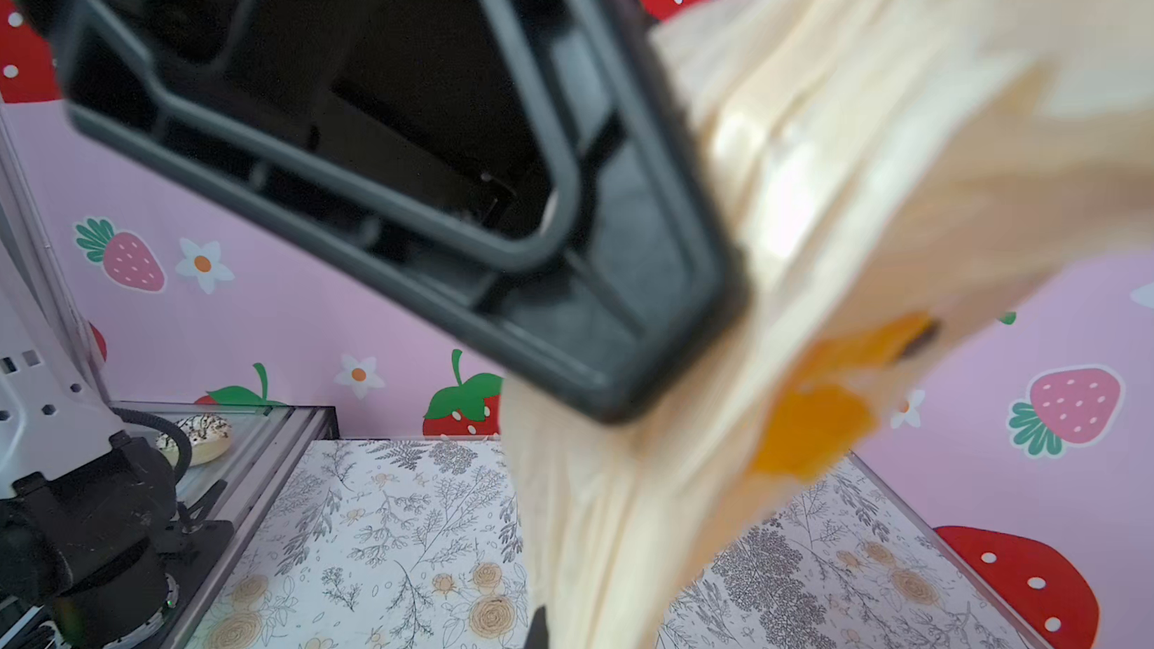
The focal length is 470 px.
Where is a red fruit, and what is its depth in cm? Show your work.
Location: (1028, 572)
Edge pixels: (1004, 600), (1054, 550)
Size in pixels = √((1054 − 1004)² + (600 − 550)²) = 71 px
Physical size ≈ 6.9 cm
Depth = focal length × physical size ÷ size in pixels = 470 × 6.9 ÷ 71 = 45.7 cm
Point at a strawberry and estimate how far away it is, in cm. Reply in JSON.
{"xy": [117, 251], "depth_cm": 55.3}
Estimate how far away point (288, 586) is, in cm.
41.4
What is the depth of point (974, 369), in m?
0.514
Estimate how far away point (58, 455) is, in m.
0.292
